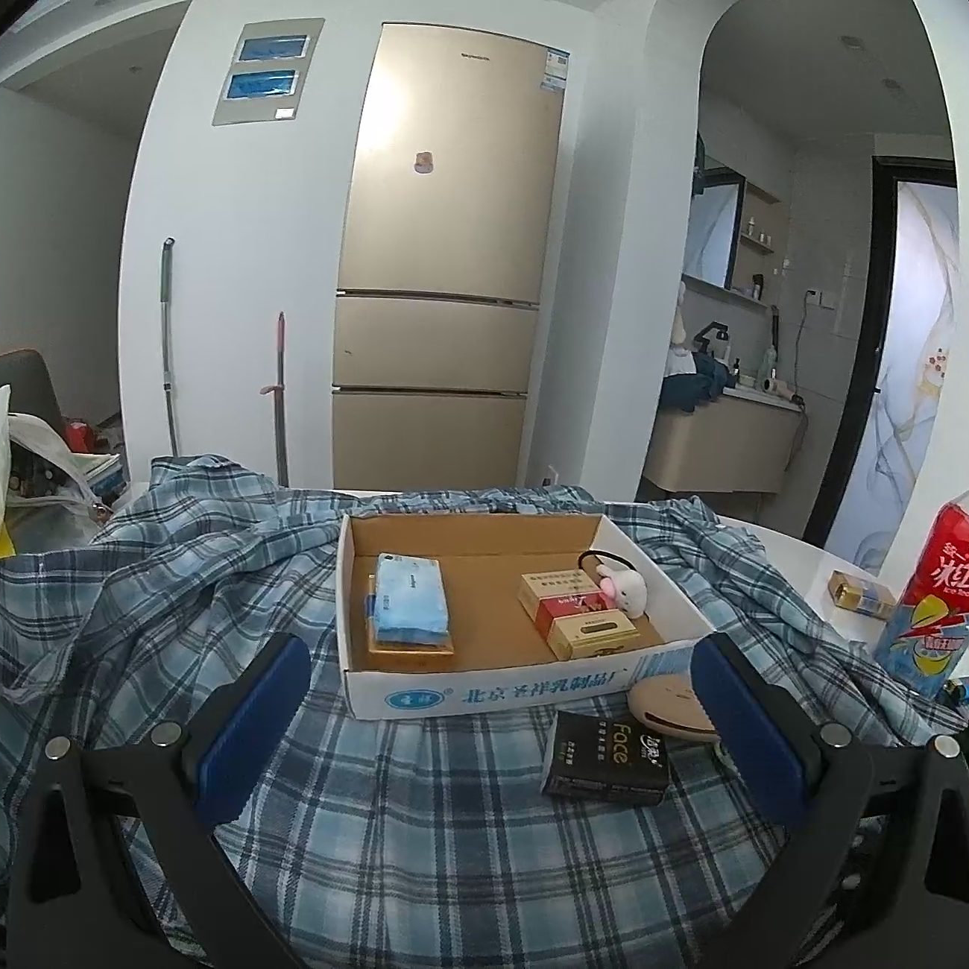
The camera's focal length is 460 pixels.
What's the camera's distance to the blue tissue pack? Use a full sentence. The estimated depth of the blue tissue pack from the camera is 270 millimetres.
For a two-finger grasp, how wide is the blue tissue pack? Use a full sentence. The real width of the blue tissue pack is roughly 43 millimetres.
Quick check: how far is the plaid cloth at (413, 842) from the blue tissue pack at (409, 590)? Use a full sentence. A straight line from the plaid cloth at (413, 842) to the blue tissue pack at (409, 590) would be 148 millimetres long.
